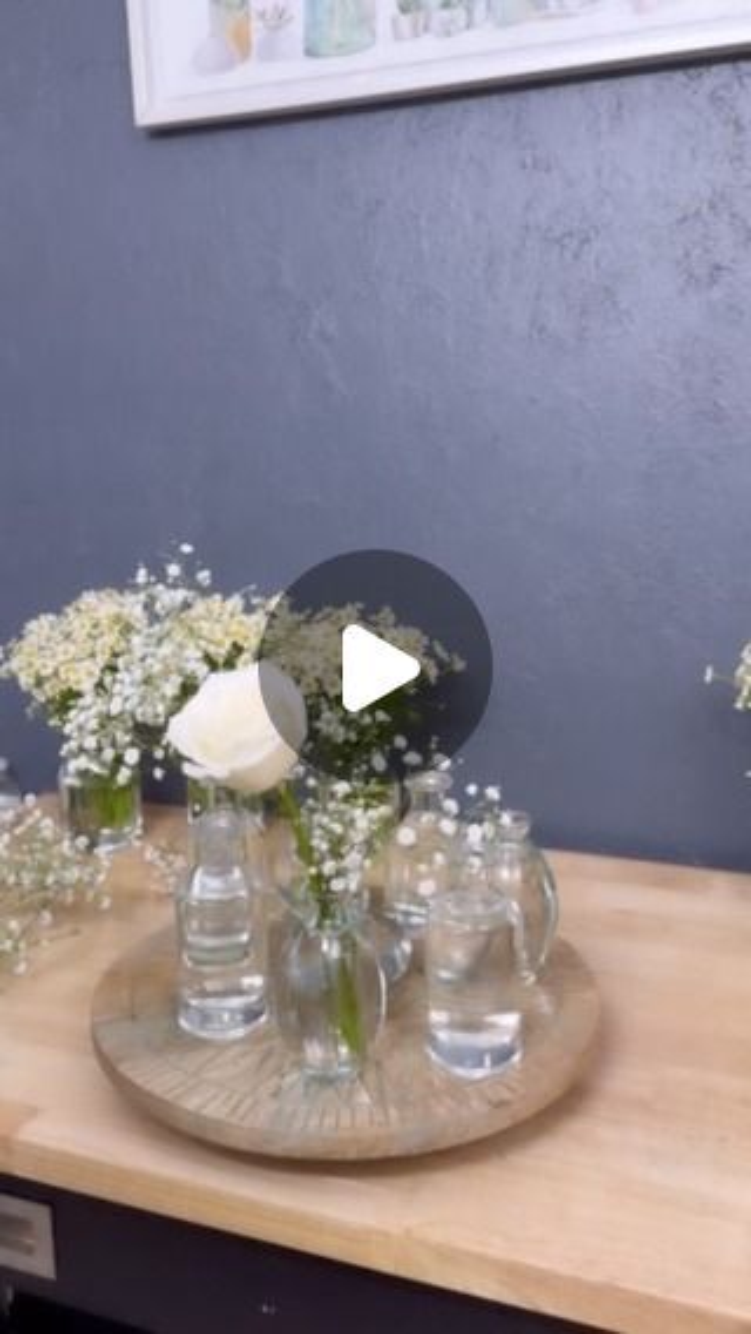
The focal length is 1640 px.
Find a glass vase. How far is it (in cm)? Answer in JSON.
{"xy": [329, 996], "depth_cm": 104.1}
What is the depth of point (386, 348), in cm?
148.0
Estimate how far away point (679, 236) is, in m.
1.36
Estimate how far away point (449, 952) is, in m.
1.06
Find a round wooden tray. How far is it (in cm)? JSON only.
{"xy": [313, 1109], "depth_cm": 100.9}
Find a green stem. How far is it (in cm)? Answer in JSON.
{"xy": [327, 914], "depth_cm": 104.4}
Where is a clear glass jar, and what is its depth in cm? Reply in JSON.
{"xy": [219, 935], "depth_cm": 111.3}
